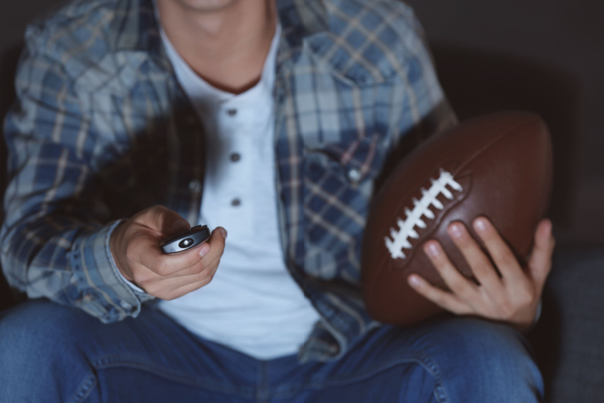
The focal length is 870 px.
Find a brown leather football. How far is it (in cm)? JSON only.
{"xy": [447, 196], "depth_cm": 99.6}
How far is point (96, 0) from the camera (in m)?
1.225
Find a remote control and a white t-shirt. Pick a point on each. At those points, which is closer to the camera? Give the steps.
Remote control: at (185, 239), depth ≈ 82.7 cm
White t-shirt: at (248, 221), depth ≈ 115.5 cm
Depths: 82.7 < 115.5
Closer: remote control
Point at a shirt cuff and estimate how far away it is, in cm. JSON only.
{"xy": [102, 278], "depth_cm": 99.8}
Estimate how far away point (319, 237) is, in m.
1.215
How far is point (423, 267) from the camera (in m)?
1.015
